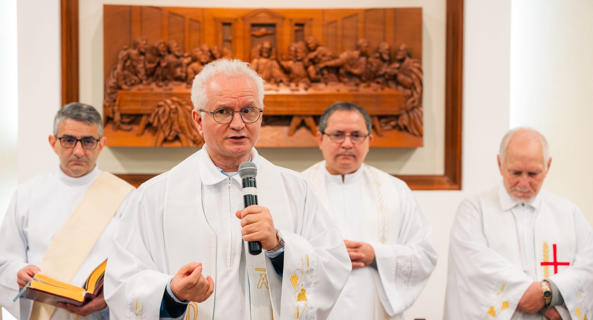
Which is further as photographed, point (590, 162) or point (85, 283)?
point (590, 162)

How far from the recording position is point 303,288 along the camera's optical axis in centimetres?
211

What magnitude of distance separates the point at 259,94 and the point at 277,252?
0.72 m

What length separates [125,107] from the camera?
191 inches

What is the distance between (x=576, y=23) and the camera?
486cm

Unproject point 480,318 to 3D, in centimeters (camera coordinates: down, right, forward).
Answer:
(108, 125, 335)

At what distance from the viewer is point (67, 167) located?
3.47 meters

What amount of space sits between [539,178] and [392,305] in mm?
1374

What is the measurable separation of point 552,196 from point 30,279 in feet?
12.0

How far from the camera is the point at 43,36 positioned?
16.3 ft

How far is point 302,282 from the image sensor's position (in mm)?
2098

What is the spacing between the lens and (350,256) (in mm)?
3230

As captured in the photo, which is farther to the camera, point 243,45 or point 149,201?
point 243,45

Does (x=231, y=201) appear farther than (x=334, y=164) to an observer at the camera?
No

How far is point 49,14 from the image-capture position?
195 inches

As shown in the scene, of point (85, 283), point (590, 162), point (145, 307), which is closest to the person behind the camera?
point (145, 307)

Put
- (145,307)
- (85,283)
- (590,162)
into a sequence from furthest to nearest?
(590,162) > (85,283) > (145,307)

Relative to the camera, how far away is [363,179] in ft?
12.3

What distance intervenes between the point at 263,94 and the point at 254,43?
2.93 metres

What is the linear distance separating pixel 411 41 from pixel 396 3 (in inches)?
18.8

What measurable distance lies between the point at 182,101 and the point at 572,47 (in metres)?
3.93

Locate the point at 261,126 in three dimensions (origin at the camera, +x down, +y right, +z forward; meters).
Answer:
(-0.34, -0.35, 5.01)

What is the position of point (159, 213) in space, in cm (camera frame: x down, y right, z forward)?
(24, -62, 223)
